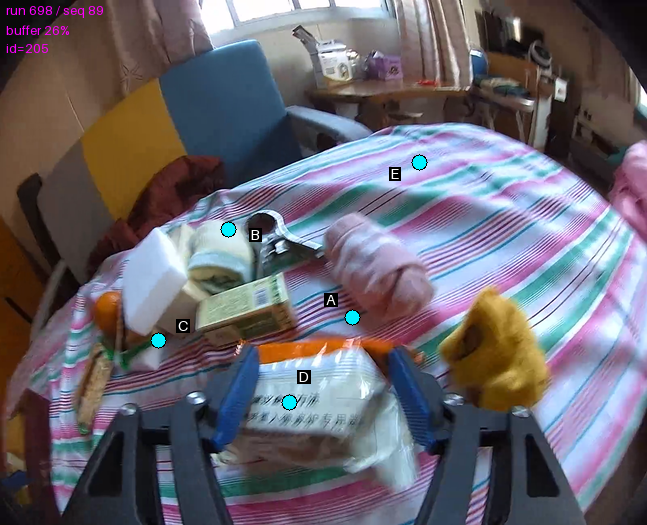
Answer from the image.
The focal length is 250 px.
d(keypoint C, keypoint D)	14.6 cm
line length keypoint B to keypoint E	26.7 cm
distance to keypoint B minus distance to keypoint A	3.9 cm
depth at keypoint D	9.5 cm
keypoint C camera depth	17.2 cm
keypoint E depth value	30.1 cm
